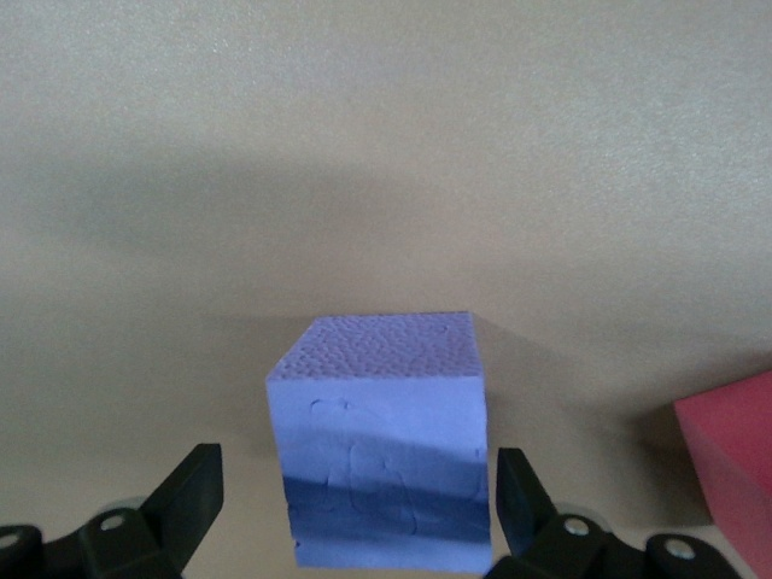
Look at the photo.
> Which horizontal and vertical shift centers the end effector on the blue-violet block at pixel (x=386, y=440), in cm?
1.0 centimeters to the right; 2.6 centimeters up.
